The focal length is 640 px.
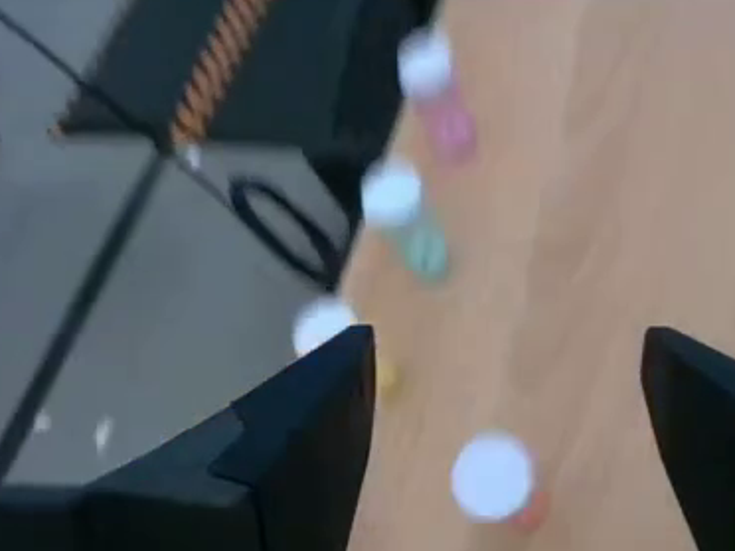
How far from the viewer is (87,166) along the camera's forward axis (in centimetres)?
188.9

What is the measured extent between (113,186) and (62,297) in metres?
0.33

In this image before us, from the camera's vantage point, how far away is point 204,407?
1.39 metres

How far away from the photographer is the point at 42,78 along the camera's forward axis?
2.18 m

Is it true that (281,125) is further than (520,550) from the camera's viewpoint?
Yes

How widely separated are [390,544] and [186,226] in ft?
4.83

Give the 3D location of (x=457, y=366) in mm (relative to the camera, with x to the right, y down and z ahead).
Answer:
(42, 41, 291)

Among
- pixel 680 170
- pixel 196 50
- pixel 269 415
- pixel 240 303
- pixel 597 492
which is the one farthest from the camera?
pixel 196 50

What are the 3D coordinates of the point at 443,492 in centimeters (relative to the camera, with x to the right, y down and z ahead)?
(3.2, 9.0, 26.7)

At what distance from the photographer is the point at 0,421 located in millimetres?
1575

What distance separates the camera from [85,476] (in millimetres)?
1422

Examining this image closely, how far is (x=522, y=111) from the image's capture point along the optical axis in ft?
1.13

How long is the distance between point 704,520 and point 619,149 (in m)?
0.27

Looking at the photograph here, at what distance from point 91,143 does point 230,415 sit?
6.718ft

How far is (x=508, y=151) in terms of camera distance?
33.7 centimetres

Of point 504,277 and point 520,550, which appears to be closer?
point 520,550

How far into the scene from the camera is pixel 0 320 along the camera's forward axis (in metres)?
1.73

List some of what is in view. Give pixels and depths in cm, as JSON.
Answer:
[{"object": "white-capped pink bottle", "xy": [494, 482], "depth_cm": 20.6}]
